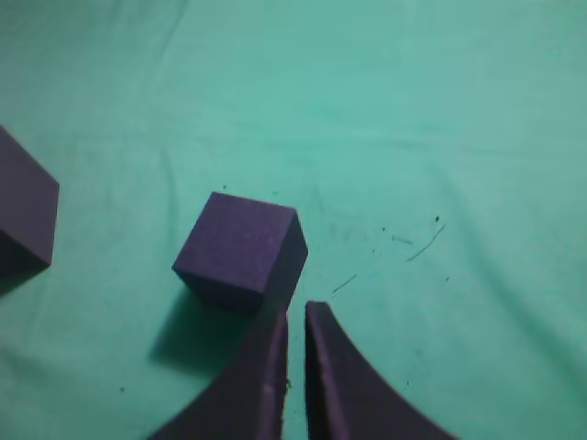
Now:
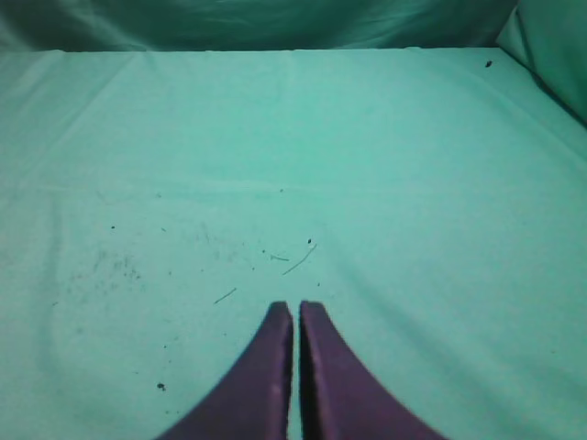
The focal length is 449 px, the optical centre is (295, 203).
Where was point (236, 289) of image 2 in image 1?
[355, 276]
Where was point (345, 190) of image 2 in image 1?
[480, 148]
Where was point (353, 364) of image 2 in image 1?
on the gripper
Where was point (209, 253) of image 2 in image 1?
[324, 227]
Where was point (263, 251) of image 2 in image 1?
[383, 229]
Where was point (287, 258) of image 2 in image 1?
[411, 241]
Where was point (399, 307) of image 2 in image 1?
[543, 319]
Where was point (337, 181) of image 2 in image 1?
[470, 135]
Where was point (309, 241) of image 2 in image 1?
[436, 219]
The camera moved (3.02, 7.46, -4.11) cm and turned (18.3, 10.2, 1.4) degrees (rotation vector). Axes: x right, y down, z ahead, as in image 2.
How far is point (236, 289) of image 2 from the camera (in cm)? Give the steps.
Match in image 1: (355, 276)
Lens distortion: small
With the camera's turn undone = (355, 276) rotated by (-18.3, -10.2, -1.4) degrees = (280, 435)
Disparity in y = 435 - 289 = 146 px
Pixels from centre = 435 - 203 = 232 px
Depth = (focal length · move down - pixels from centre · move ahead) / disparity = (449 · 7.46 - 232 · (-4.11)) / 146 = (3349.54 - (-953.52)) / 146 = 4303.06 / 146 = 29.5 cm
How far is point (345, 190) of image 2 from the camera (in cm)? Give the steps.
Match in image 1: (480, 148)
Lens distortion: small
With the camera's turn undone = (480, 148) rotated by (-18.3, -10.2, -1.4) degrees = (393, 289)
Disparity in y = 289 - 190 = 99 px
Pixels from centre = 289 - 203 = 86 px
Depth = (focal length · move down - pixels from centre · move ahead) / disparity = (449 · 7.46 - 86 · (-4.11)) / 99 = (3349.54 - (-353.46)) / 99 = 3703 / 99 = 37.4 cm
